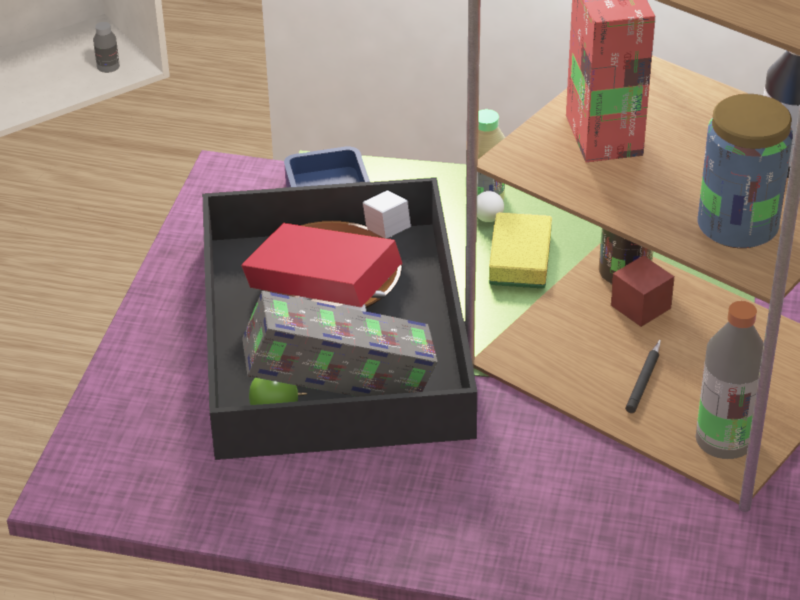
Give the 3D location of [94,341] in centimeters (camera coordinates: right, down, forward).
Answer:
(-52.5, 7.1, 325.9)

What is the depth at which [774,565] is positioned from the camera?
2.029 m

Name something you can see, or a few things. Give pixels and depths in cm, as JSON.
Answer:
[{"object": "bottle", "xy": [730, 384], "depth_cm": 206.3}]

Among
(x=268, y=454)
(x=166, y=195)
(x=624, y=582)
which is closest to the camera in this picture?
(x=624, y=582)

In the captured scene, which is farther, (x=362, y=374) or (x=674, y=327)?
(x=674, y=327)

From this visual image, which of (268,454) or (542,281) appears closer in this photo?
(268,454)

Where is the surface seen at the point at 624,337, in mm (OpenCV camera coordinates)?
(271, 45, 2293)

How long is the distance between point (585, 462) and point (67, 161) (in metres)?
1.784

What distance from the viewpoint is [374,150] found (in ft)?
9.735

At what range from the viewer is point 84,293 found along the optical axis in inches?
132.10

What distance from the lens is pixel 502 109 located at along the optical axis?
2860 millimetres

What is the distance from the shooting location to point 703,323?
2.311 metres

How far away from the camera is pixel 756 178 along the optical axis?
1890mm

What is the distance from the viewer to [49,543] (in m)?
2.911

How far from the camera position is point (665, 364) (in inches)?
88.84

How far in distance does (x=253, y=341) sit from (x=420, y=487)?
24.8cm

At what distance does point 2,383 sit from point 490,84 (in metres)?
0.989

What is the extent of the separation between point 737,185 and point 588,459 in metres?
0.408
